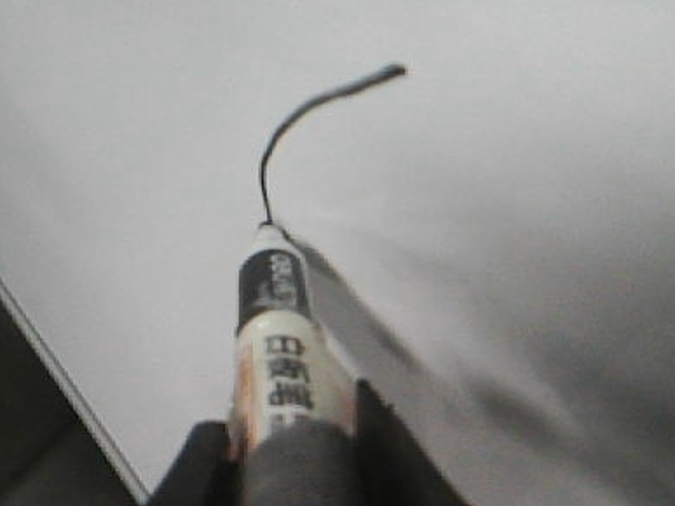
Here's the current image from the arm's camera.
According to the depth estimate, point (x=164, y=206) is 10 in from the camera.
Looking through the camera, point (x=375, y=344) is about 8 in away.
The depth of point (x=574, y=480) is 6 in.
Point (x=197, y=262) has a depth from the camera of 10 in.
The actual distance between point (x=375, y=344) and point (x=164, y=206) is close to 4 in.
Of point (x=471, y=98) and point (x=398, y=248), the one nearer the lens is point (x=471, y=98).
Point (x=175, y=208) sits 10 in from the camera.
